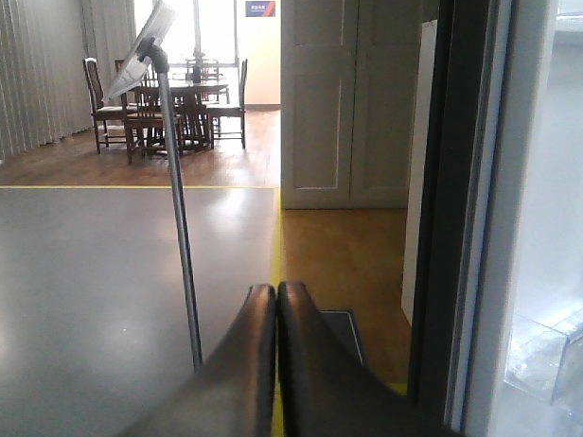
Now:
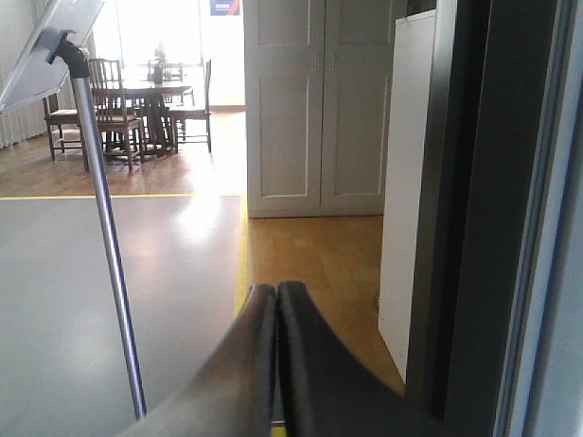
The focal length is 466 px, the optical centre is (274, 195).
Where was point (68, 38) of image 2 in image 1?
[155, 41]
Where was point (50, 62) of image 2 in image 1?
[141, 61]
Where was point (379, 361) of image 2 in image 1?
[401, 335]
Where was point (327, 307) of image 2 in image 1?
[354, 288]
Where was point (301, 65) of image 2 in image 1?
[334, 65]
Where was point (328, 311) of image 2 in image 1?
[355, 291]
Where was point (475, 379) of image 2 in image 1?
[446, 262]
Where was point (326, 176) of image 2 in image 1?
[355, 170]
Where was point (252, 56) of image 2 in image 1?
[288, 56]
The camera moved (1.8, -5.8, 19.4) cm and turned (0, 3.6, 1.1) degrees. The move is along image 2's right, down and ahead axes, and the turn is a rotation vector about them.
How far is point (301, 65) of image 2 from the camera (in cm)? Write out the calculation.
Same point in image 1: (334, 65)
Lens distortion: small
Corrected for the turn = (334, 65) rotated by (0, -3.6, -1.1) degrees = (302, 65)
Parallax in x = 302 - 301 = 1 px, too small to triangulate
Estimated depth: about 295.2 cm
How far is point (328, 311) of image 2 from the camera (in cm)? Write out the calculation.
Same point in image 1: (355, 291)
Lens distortion: small
Corrected for the turn = (355, 291) rotated by (0, -3.6, -1.1) degrees = (327, 289)
Parallax in y = 289 - 311 = -22 px
Pixels from centre = 289 - 195 = 94 px
Depth = (focal length * move down - pixels from centre * move ahead) / parallax = (466 * (-5.8) - 94 * 19.4) / (-22) = (-2702.8 - 1823.6) / (-22) = -4526.4 / (-22) = 205.7 cm
